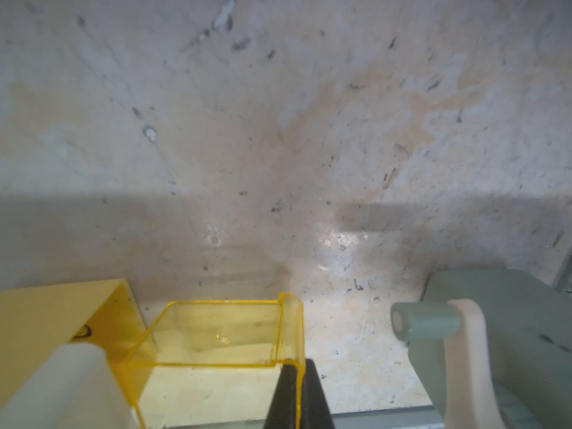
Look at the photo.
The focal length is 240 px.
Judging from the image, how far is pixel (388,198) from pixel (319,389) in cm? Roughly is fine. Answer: Somewhere around 7 cm.
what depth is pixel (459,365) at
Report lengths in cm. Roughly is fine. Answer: It's 7 cm away.
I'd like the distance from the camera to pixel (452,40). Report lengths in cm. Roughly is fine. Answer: The depth is 8 cm.
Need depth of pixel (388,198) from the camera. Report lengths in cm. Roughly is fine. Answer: The camera is 10 cm from pixel (388,198).
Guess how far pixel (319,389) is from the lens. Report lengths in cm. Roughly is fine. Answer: Its depth is about 7 cm.
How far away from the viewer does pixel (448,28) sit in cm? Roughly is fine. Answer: About 8 cm.
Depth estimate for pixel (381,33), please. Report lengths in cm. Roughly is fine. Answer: About 8 cm.
